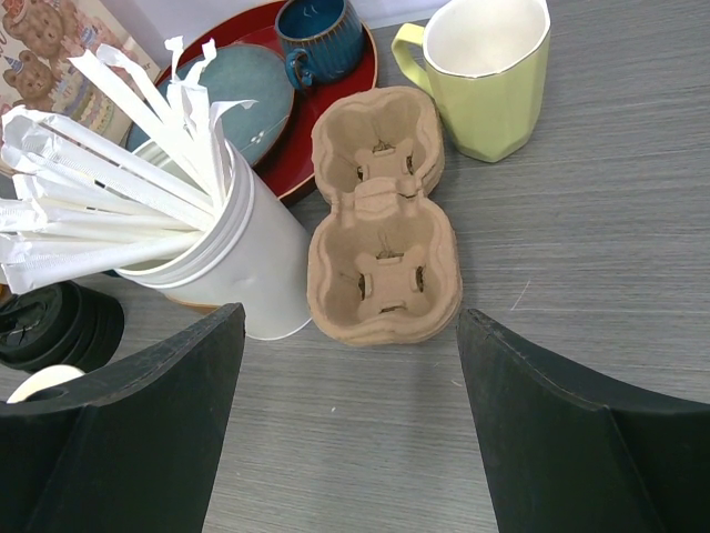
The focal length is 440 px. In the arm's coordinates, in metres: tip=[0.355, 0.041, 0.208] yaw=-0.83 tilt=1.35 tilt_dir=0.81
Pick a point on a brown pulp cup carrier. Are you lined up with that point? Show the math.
Brown pulp cup carrier: pixel (383, 258)
Spot straight below the gripper: (435, 406)
Error right in the picture ≈ -0.029 m
Error up in the picture ≈ 0.112 m
Picture right, in the arm's axes = (cos(yaw), sin(yaw)) = (cos(-0.83), sin(-0.83)) = (0.675, -0.738)
Picture up, in the arm's axes = (-sin(yaw), cos(yaw)) = (0.738, 0.675)
Move = error right × picture right + error up × picture up = -0.029 × (0.675, -0.738) + 0.112 × (0.738, 0.675) = (0.063, 0.097) m
Target = tip + move = (0.355, 0.041) + (0.063, 0.097) = (0.418, 0.138) m
Distance to move = √(0.063² + 0.097²) = 0.116 m
Lined up (within 0.02 m)? 0.116 ≥ 0.02, so no
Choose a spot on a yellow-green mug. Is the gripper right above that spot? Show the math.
Yellow-green mug: pixel (486, 47)
Spot straight below the gripper: (435, 406)
Error right in the picture ≈ 0.073 m
Error up in the picture ≈ 0.253 m
Picture right, in the arm's axes = (cos(yaw), sin(yaw)) = (cos(-0.83), sin(-0.83)) = (0.675, -0.738)
Picture up, in the arm's axes = (-sin(yaw), cos(yaw)) = (0.738, 0.675)
Move = error right × picture right + error up × picture up = 0.073 × (0.675, -0.738) + 0.253 × (0.738, 0.675) = (0.236, 0.117) m
Target = tip + move = (0.355, 0.041) + (0.236, 0.117) = (0.591, 0.158) m
Distance to move = √(0.236² + 0.117²) = 0.263 m
Lined up (within 0.02 m)? 0.263 ≥ 0.02, so no
